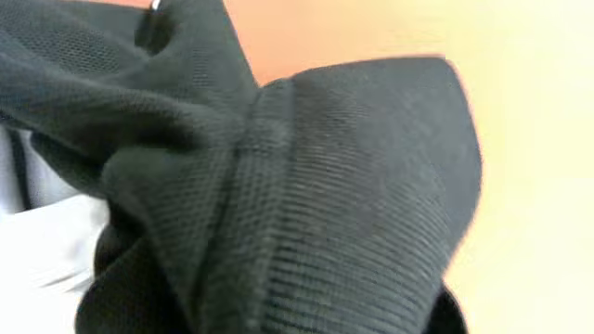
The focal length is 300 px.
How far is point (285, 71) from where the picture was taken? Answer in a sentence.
Looking through the camera, point (285, 71) is about 22.8 cm away.
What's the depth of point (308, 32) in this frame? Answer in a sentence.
The depth of point (308, 32) is 21.3 cm.
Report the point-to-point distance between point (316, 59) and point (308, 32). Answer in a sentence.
distance from point (316, 59) to point (308, 32) is roughly 2.0 cm
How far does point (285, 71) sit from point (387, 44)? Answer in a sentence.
Point (387, 44) and point (285, 71) sit about 7.5 cm from each other.
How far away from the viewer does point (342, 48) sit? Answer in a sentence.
Looking through the camera, point (342, 48) is about 21.0 cm away.
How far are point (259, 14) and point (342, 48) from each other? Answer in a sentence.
Point (259, 14) and point (342, 48) sit about 6.6 cm from each other.
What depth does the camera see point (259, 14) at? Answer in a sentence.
From where the picture was taken, point (259, 14) is about 21.8 cm away.
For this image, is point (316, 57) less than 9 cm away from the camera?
no
